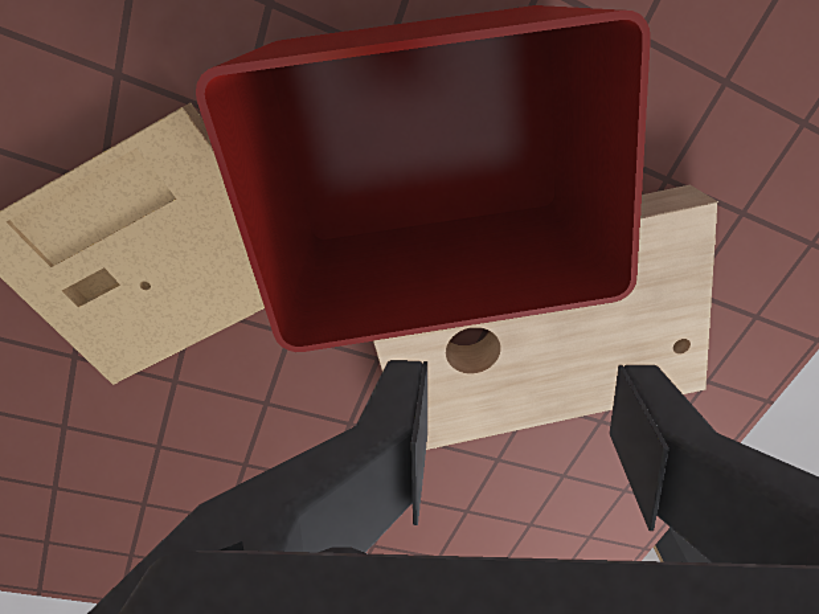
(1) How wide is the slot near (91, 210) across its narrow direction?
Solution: approximately 1.1 inches
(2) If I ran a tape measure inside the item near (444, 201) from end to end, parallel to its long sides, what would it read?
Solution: approximately 5.4 inches
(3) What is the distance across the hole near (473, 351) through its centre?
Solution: approximately 1.3 inches
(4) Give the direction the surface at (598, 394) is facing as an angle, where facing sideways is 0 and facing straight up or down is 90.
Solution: approximately 90 degrees
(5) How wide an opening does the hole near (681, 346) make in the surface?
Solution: approximately 0.4 inches
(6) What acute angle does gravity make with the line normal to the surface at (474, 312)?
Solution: approximately 88 degrees
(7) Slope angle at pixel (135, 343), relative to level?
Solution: approximately 0 degrees
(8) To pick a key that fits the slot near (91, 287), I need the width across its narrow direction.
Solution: approximately 0.5 inches
